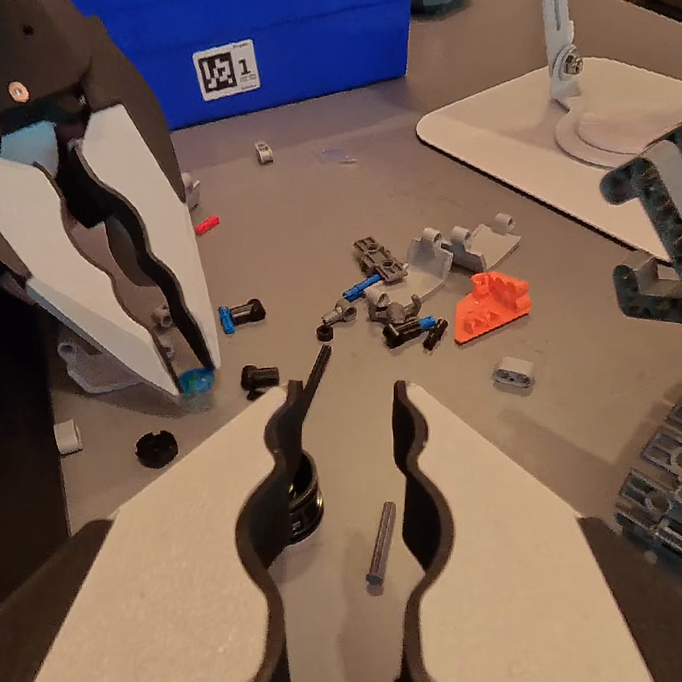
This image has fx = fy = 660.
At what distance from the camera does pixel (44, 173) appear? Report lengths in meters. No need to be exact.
0.25 meters
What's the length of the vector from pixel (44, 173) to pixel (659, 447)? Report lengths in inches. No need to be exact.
9 inches
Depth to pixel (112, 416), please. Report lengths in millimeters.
278 millimeters
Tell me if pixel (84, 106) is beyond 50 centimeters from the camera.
no
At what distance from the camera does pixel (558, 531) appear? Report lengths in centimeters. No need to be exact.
9 centimeters
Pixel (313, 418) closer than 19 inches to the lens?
yes
